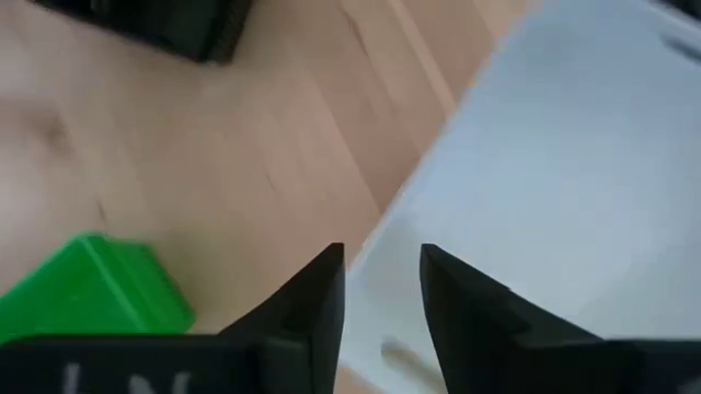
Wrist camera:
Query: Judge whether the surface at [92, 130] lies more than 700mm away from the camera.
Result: No
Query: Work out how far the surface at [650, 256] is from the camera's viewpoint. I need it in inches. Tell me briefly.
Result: From the lens, the surface at [650, 256] is about 8.9in away.
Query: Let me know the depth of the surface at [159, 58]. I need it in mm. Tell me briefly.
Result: The depth of the surface at [159, 58] is 313mm.
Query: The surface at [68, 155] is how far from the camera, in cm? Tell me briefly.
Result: The surface at [68, 155] has a depth from the camera of 33.1cm.
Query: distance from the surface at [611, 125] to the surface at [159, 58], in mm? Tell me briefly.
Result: Taking depth into account, the surface at [611, 125] and the surface at [159, 58] are 372mm apart.
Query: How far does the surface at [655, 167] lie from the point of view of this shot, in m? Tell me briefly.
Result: The surface at [655, 167] sits 0.231m from the camera.
